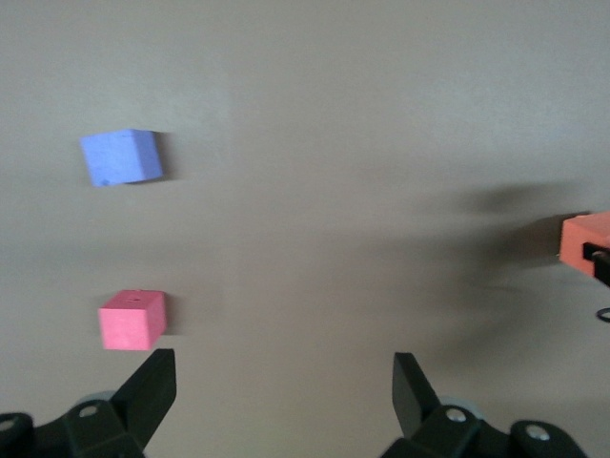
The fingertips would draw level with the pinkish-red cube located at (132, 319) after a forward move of 31cm.
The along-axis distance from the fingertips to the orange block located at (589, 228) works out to 28cm.
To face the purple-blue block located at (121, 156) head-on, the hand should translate 21cm left and 13cm up.
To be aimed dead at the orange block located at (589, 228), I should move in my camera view up.
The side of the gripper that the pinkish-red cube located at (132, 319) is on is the left.
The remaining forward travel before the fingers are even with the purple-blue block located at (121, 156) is 27cm.
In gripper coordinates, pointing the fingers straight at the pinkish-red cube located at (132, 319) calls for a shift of 22cm left and 8cm down.
